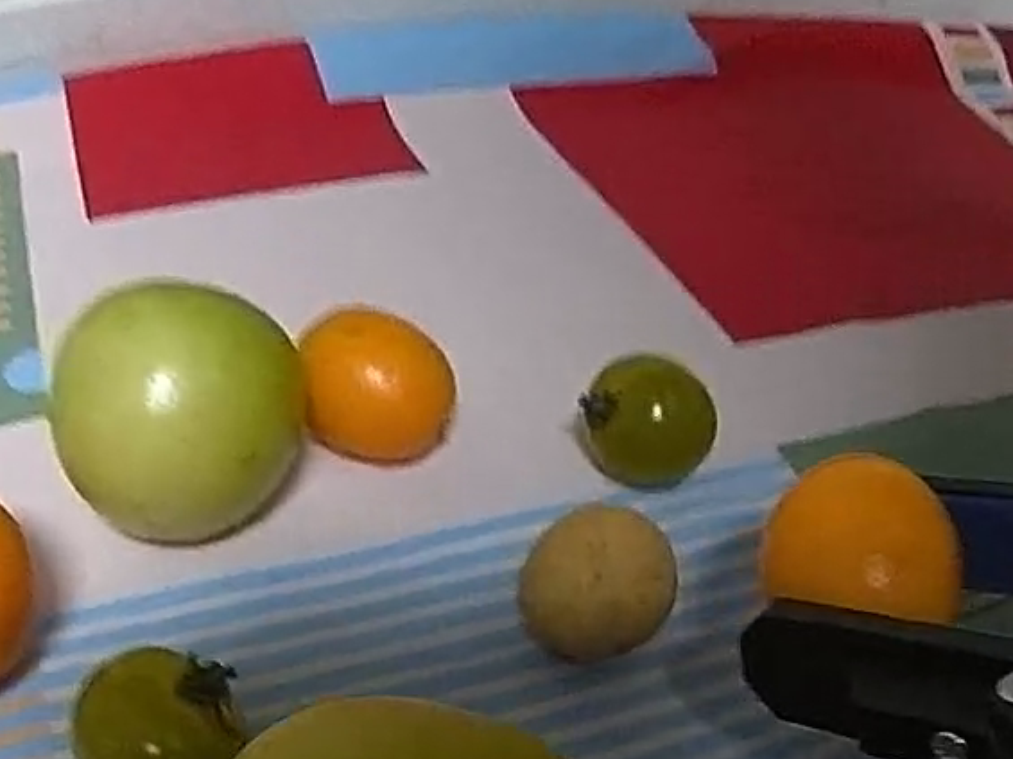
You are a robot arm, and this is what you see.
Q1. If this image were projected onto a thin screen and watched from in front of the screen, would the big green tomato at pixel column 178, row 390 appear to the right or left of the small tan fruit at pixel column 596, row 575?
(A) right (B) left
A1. (B) left

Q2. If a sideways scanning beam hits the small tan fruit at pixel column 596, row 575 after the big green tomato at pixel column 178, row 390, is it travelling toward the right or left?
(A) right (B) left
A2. (A) right

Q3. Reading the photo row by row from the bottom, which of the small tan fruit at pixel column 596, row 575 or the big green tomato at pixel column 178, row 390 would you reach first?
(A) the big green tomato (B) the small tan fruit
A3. (B) the small tan fruit

